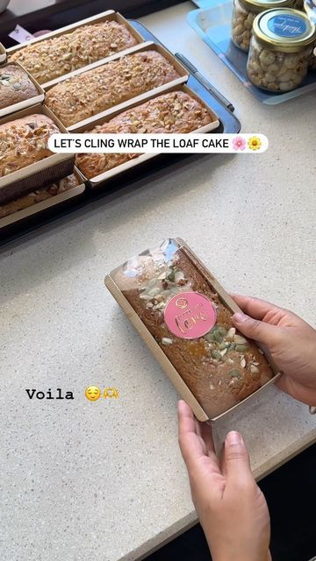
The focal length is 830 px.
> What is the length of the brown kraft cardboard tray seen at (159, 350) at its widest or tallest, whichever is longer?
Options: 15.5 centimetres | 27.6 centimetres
15.5 centimetres
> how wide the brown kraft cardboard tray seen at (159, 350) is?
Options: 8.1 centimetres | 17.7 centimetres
8.1 centimetres
